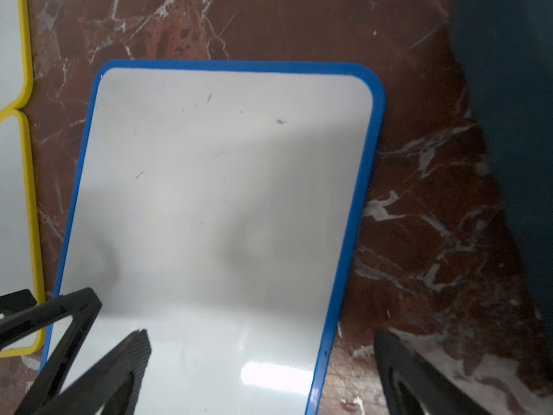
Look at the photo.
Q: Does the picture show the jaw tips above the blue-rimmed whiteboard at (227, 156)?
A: No.
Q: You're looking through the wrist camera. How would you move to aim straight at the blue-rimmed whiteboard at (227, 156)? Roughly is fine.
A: Move 2cm left and 5cm up.
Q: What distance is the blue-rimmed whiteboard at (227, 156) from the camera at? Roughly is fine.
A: 15cm from the camera.
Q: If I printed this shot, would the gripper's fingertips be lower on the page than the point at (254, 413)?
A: No.
